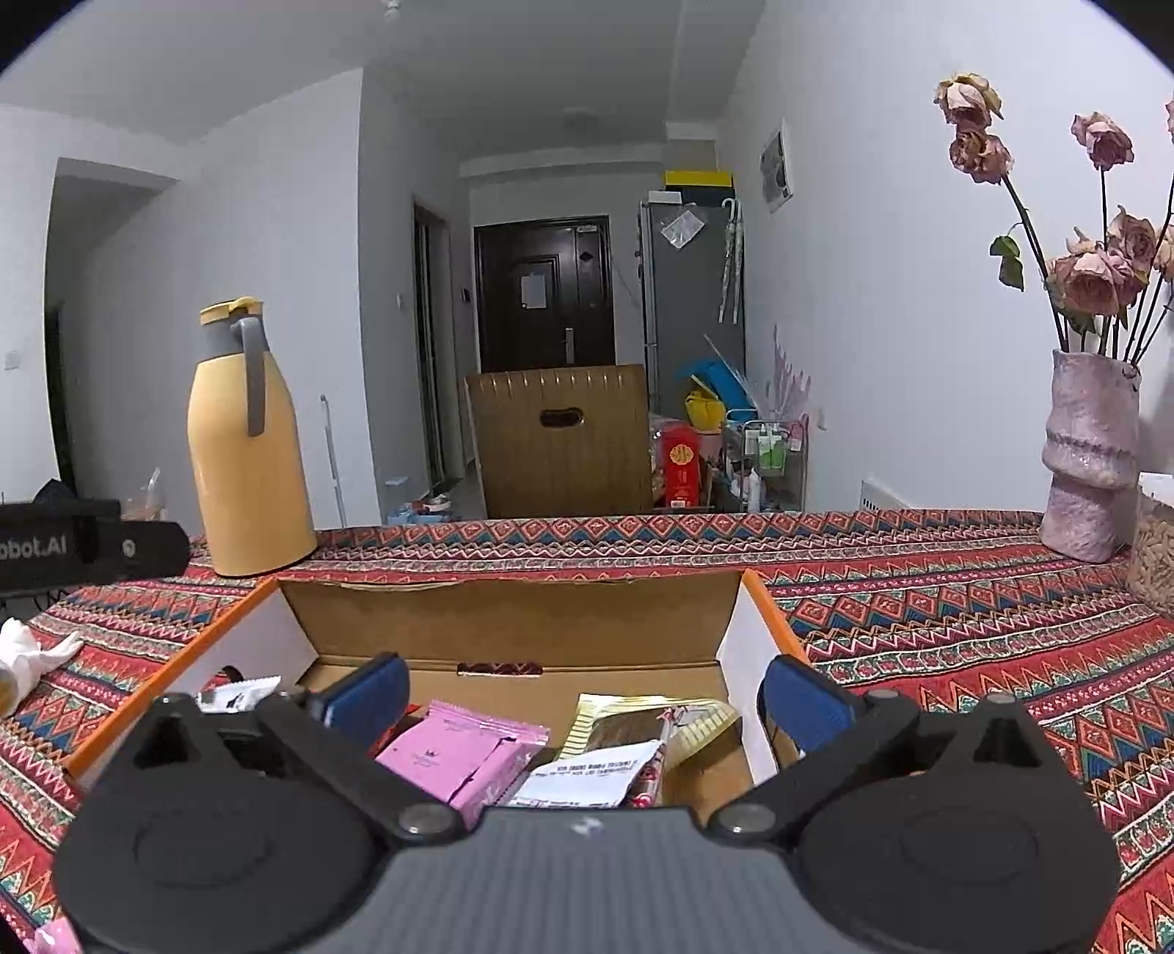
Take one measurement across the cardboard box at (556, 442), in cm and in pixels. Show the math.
Physical span ≈ 37.8 cm
Edge pixels: (475, 447), (649, 438)
Span in pixels = √((649 − 475)² + (447 − 438)²) = 174 px
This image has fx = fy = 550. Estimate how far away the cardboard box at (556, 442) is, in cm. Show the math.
Depth = focal length × physical span / span in pixels = 550 × 37.8 / 174 = 119.5 cm
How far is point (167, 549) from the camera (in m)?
0.116
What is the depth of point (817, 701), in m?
0.105
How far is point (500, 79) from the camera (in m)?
2.456
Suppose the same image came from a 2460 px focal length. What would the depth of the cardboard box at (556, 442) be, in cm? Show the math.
Depth = focal length × physical span / span in pixels = 2460 × 37.8 / 174 = 534.4 cm
